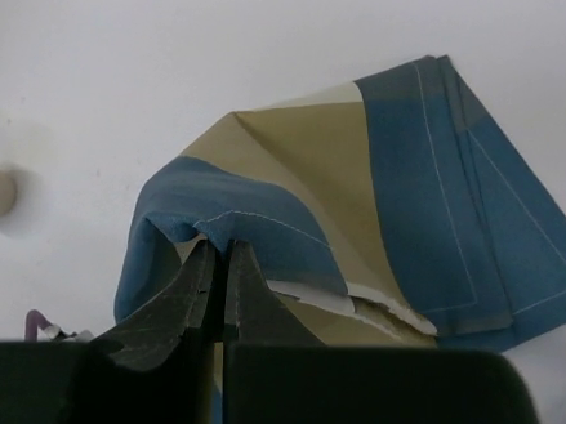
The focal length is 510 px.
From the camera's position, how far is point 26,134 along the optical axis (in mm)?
590

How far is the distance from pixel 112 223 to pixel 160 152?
90 millimetres

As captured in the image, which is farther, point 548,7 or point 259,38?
point 259,38

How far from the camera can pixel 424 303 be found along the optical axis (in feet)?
1.290

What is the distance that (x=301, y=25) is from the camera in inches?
19.28

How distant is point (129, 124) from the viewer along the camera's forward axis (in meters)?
0.538

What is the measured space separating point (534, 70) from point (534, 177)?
8.9 centimetres

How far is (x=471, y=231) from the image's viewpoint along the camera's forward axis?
1.306ft

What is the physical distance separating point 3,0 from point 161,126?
353 mm

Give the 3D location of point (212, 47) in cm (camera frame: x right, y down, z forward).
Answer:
(-7.5, -17.4, 52.1)

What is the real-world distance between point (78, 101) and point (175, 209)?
496mm

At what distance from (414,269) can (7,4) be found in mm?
631

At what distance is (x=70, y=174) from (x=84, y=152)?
0.098 ft

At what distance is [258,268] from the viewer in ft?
0.388

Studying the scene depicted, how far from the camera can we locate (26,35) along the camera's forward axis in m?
0.624

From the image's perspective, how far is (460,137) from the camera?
1.367 feet

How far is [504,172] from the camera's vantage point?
0.403 m

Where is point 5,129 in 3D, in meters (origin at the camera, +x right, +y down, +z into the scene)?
(-0.347, -0.103, 0.603)

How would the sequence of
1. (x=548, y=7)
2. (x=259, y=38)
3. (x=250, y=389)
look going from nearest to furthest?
(x=250, y=389), (x=548, y=7), (x=259, y=38)

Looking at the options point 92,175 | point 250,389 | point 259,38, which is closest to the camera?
point 250,389

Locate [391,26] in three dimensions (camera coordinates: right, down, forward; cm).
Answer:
(9.8, -16.8, 45.8)

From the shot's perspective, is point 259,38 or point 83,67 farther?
point 83,67

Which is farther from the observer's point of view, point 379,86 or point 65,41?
point 65,41
